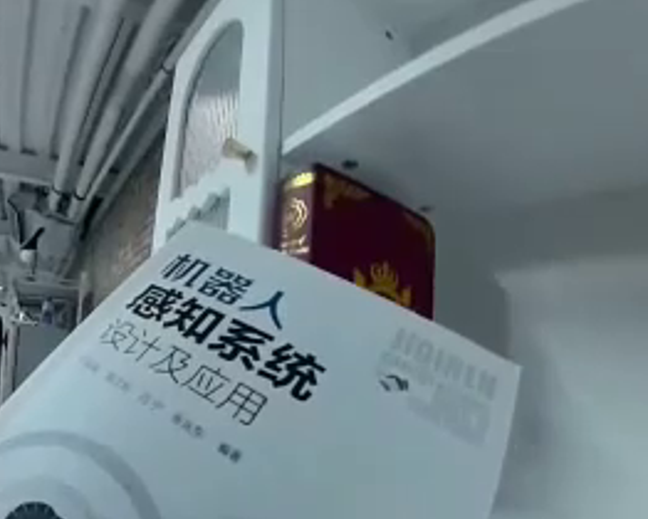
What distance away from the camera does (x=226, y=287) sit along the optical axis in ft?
0.456

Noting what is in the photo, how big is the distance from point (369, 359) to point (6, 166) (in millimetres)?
3460

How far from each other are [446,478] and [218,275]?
0.113m

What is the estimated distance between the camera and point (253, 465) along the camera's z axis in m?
0.105

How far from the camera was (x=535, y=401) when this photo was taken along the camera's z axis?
36.4cm

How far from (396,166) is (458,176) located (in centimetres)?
6.3

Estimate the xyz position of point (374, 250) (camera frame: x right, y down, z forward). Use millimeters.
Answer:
(46, -8, 357)

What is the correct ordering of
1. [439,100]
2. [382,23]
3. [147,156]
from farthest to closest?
1. [147,156]
2. [382,23]
3. [439,100]

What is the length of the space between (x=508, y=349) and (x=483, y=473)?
0.307m

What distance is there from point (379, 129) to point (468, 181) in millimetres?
120

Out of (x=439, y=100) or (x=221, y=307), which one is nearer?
(x=221, y=307)

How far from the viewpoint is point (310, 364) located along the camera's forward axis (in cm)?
13.0

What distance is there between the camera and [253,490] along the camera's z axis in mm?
101

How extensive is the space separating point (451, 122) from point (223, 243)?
0.232 m

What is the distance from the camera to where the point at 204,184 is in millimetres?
443

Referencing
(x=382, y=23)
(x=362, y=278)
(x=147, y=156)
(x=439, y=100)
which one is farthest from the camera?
(x=147, y=156)

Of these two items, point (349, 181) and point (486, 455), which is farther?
point (349, 181)

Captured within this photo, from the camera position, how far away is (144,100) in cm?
155.7

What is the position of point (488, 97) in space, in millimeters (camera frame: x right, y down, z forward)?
(120, -117, 275)

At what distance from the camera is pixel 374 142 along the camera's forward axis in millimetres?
337

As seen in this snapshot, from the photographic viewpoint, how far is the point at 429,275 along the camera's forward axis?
407mm

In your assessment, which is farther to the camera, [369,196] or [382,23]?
[382,23]

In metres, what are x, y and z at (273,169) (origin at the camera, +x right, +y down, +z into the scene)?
(-0.044, -0.084, 0.354)
